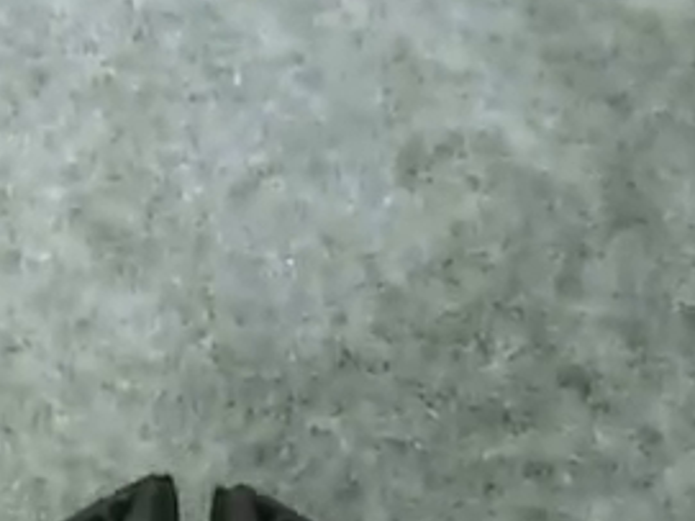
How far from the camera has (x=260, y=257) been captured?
16.3cm

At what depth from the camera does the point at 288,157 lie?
0.542ft

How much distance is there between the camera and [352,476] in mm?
162

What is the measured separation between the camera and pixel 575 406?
168mm

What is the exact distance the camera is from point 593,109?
173 millimetres

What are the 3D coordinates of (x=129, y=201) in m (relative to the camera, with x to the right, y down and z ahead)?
(-0.030, -0.008, 0.161)

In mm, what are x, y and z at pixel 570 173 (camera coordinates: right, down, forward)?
(32, -12, 172)

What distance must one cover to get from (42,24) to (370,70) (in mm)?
47

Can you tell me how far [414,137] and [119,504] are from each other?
0.237 feet

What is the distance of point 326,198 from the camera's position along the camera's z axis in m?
0.166

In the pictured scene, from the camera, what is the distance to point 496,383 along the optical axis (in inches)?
6.55

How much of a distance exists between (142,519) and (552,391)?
71 mm

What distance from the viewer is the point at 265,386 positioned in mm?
161

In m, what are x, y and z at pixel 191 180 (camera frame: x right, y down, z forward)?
(-0.022, -0.011, 0.163)

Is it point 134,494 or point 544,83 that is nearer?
point 134,494

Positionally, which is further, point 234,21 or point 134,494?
point 234,21

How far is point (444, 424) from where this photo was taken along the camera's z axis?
0.164 metres

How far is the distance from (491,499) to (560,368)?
0.069 ft

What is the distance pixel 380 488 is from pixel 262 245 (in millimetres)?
38
